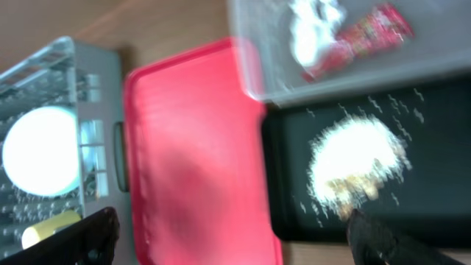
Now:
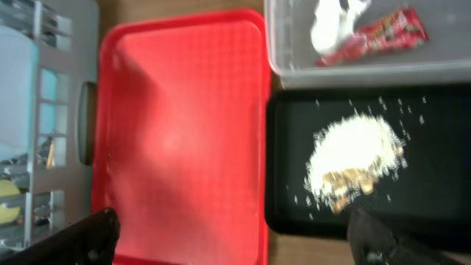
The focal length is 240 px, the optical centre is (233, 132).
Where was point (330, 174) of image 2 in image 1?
[331, 181]
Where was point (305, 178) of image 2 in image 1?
[308, 185]
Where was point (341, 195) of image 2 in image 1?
[347, 201]
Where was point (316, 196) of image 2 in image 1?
[322, 203]
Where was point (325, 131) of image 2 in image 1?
[321, 138]
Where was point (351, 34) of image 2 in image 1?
[332, 43]
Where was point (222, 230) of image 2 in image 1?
[241, 241]
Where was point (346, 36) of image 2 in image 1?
[328, 46]
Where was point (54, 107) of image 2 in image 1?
[94, 149]
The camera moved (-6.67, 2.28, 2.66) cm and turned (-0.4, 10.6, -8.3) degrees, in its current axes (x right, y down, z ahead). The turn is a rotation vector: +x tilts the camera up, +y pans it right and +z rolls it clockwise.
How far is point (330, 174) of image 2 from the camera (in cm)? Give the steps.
Match in image 1: (331, 181)
Lens distortion: small
With the camera's turn undone = (331, 181) rotated by (0.4, -10.6, 8.3) degrees = (275, 187)
Shift in x = 275 - 330 = -55 px
Pixels from centre = 275 - 233 = 42 px
Depth = (focal length × move right - pixels from centre × move ahead) / shift = (240 × (-6.67) - 42 × 2.66) / (-55) = (-1600.8 - 111.72) / (-55) = -1712.52 / (-55) = 31.1 cm
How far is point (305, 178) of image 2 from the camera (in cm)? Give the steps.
Match in image 1: (308, 185)
Lens distortion: small
With the camera's turn undone = (308, 185) rotated by (0.4, -10.6, 8.3) degrees = (254, 188)
Shift in x = 254 - 305 = -51 px
Pixels from centre = 254 - 233 = 21 px
Depth = (focal length × move right - pixels from centre × move ahead) / shift = (240 × (-6.67) - 21 × 2.66) / (-51) = (-1600.8 - 55.86) / (-51) = -1656.66 / (-51) = 32.5 cm
